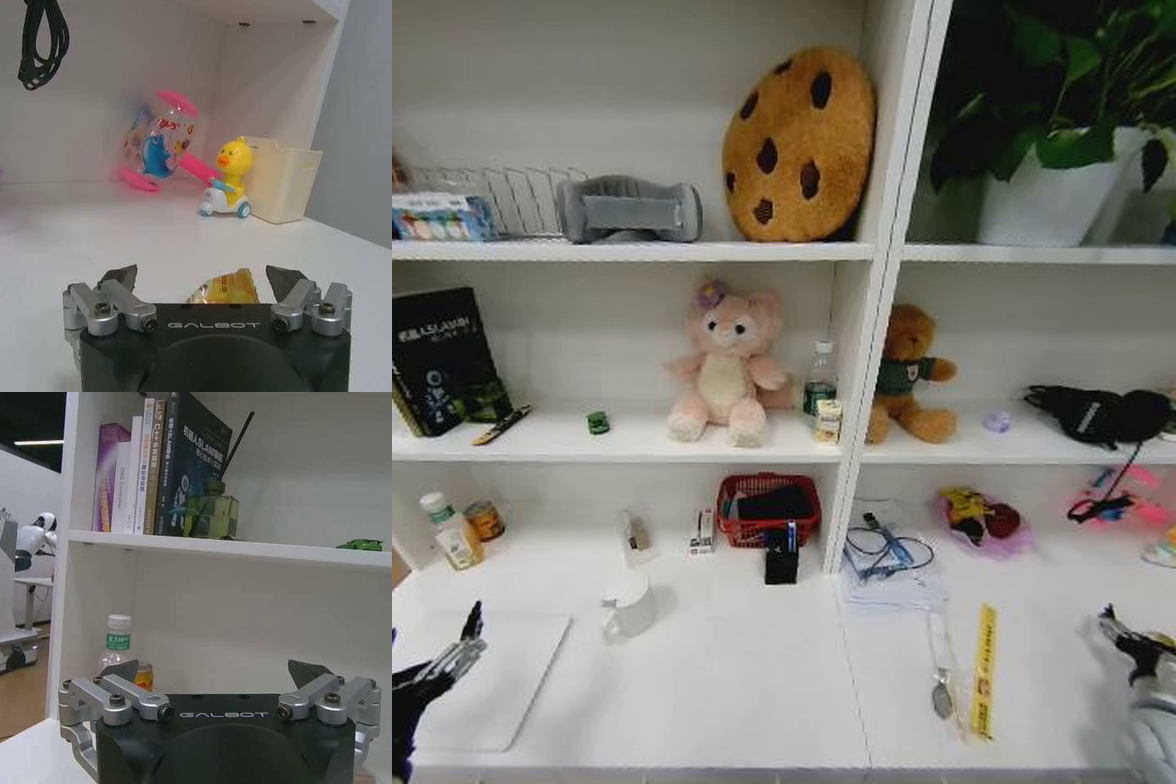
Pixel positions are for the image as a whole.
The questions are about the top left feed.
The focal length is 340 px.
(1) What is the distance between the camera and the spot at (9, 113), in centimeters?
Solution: 48.4 cm
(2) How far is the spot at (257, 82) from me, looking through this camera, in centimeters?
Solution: 68.0 cm
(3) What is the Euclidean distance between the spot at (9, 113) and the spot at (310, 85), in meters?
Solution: 0.502 m
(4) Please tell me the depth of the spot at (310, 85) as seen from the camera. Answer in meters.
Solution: 0.600 m
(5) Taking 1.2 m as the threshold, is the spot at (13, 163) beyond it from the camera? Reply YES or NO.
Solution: NO
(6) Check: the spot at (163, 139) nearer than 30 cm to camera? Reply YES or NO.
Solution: NO
